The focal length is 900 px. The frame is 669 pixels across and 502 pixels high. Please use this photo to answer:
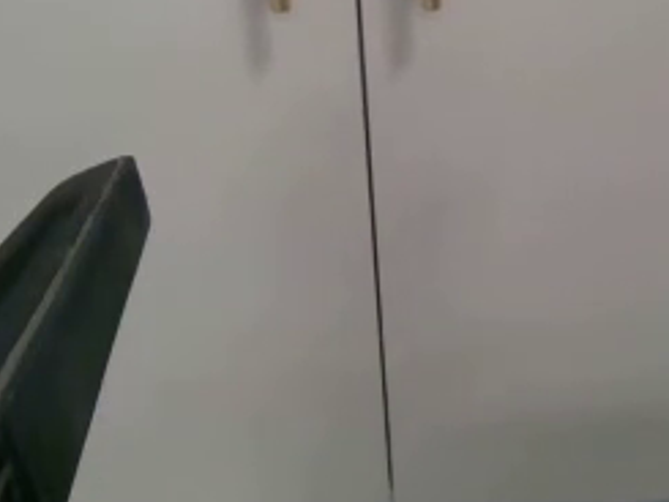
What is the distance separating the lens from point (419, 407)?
0.65 metres

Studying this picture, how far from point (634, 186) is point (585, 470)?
262mm

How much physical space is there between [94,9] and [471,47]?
20.1cm

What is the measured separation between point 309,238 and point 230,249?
5.1 cm

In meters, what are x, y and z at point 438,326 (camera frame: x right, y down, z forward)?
(0.071, 0.050, 0.599)

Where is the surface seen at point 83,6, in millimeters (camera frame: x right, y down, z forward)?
(-131, -129, 479)

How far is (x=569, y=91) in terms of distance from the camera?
1.603 feet

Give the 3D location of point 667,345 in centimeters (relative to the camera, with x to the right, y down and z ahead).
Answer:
(23.0, 6.5, 59.9)

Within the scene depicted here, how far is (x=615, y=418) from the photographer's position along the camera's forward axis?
25.40 inches

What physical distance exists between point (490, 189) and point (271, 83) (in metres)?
0.14

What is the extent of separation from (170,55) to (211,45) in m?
0.02

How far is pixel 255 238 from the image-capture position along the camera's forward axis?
564 millimetres

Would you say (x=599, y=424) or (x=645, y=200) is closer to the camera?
(x=645, y=200)

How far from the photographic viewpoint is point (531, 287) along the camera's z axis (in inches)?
22.62

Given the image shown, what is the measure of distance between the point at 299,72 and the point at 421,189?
10.3 centimetres

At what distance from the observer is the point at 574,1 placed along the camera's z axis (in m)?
0.46

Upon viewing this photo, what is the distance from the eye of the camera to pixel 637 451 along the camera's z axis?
66.5cm

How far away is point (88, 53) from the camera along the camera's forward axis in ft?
1.62

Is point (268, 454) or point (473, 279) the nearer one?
point (473, 279)

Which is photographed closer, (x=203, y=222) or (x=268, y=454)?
(x=203, y=222)

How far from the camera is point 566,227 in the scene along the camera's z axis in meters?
0.54
